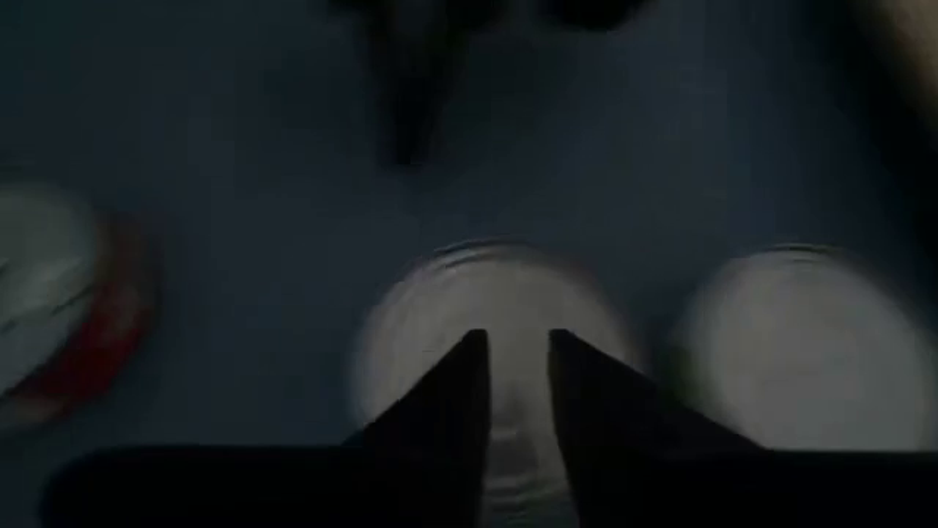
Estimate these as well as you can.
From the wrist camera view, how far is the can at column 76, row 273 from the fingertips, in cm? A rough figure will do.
roughly 15 cm

